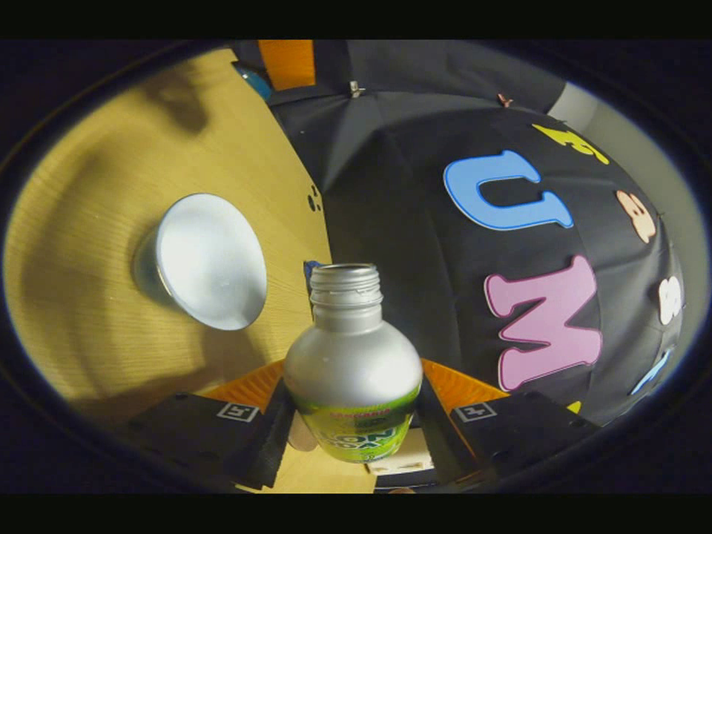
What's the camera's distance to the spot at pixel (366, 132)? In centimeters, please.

52.7 cm

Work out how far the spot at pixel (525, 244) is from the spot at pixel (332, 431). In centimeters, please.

57.7 cm

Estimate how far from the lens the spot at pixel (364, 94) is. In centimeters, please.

46.7 cm

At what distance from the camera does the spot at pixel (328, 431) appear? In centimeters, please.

9.0 cm

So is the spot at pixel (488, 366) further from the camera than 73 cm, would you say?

no

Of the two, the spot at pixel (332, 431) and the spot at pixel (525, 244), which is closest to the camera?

the spot at pixel (332, 431)

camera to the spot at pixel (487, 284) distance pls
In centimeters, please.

46.3 cm

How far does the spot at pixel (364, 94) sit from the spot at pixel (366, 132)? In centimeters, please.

13.4 cm

